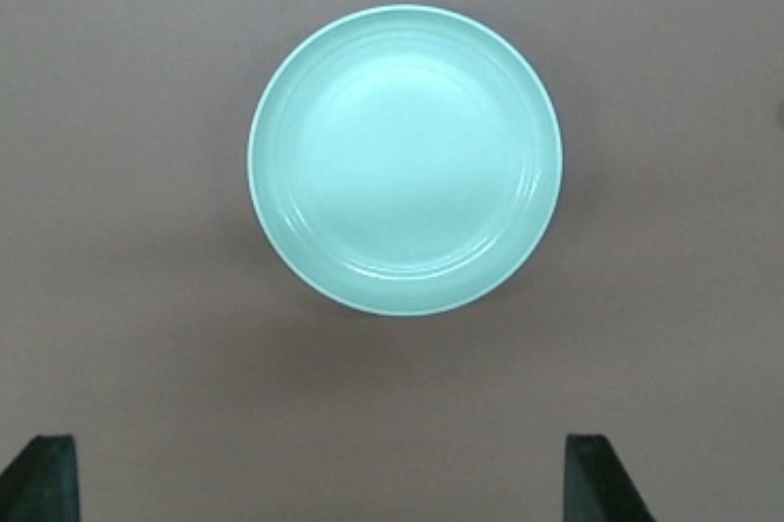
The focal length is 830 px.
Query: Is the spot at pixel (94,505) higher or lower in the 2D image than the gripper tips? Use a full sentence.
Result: The spot at pixel (94,505) is lower in the 2D image.
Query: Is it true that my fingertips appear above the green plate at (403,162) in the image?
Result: No.
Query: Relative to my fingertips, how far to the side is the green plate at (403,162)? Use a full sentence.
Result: Measured sideways from the fingers, the position of the green plate is 28 mm right.
